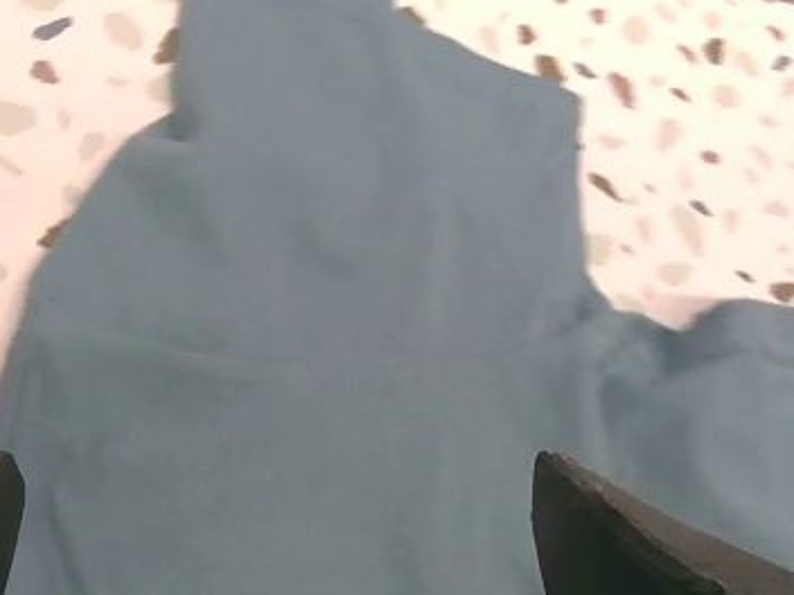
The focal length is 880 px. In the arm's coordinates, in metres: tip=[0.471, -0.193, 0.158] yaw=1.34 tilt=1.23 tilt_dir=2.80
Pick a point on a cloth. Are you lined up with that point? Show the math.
Cloth: pixel (314, 323)
Where the gripper would land if lowered straight down: (147, 567)
Gap right in the image ≈ 0.055 m
Gap up in the image ≈ 0.090 m
Image right, in the arm's axes = (cos(yaw), sin(yaw)) = (cos(1.34), sin(1.34)) = (0.229, 0.973)
Image up, in the arm's axes = (-sin(yaw), cos(yaw)) = (-0.973, 0.229)
Move = gap right × image right + gap up × image up = 0.055 × (0.229, 0.973) + 0.090 × (-0.973, 0.229) = (-0.075, 0.074) m
Goal = tip + move = (0.471, -0.193) + (-0.075, 0.074) = (0.396, -0.119) m
Distance to move = √((-0.075)² + 0.074²) = 0.105 m
Lined up (within 0.02 m)? 0.105 ≥ 0.02, so no
